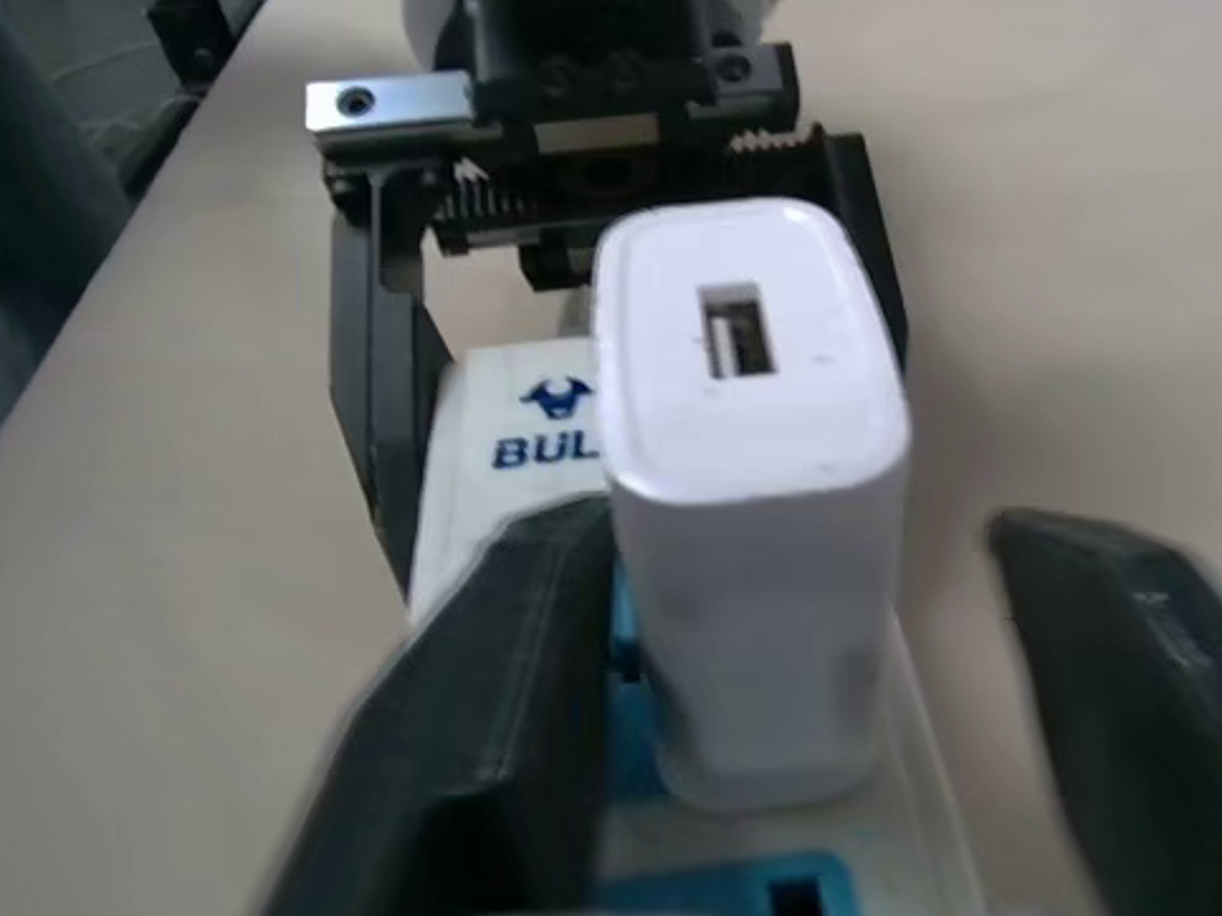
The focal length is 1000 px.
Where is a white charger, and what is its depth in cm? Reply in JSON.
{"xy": [750, 487], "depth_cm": 7.5}
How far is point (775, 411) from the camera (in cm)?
8.1
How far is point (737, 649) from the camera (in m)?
0.085
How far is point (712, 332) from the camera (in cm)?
8.8
